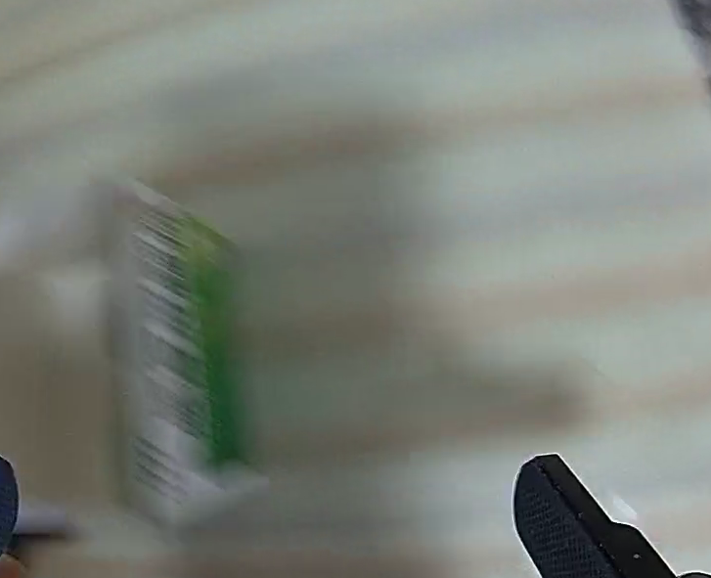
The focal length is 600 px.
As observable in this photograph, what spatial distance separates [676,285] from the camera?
19.0 centimetres

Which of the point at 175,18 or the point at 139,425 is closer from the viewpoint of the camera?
the point at 139,425

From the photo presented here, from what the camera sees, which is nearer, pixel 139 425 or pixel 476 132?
pixel 139 425

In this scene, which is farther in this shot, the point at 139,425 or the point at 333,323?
the point at 333,323

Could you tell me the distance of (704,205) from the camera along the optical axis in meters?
0.192

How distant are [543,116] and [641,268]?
0.210 feet

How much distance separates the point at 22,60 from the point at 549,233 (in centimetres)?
26.2

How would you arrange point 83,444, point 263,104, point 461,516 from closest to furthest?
point 83,444
point 461,516
point 263,104

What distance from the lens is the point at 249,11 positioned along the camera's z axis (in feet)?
0.775

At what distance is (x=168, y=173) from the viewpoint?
0.231 meters

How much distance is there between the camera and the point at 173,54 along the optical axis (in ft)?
0.789

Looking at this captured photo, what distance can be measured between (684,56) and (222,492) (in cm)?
24.2

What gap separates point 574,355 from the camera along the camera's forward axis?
193 millimetres

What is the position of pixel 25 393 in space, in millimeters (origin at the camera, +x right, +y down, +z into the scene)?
(-83, 27, 135)

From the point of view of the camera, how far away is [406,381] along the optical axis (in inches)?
7.95

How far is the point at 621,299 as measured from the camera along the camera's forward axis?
0.633 ft

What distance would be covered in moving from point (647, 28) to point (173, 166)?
20.1cm

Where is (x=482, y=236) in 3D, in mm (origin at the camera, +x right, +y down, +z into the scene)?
(44, -18, 205)

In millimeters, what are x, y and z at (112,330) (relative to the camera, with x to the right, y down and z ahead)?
(-59, 10, 138)

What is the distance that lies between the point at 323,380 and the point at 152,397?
7.3cm

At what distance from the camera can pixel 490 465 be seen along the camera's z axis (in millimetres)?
193

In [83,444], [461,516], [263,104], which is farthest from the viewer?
[263,104]

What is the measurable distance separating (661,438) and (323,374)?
122 mm
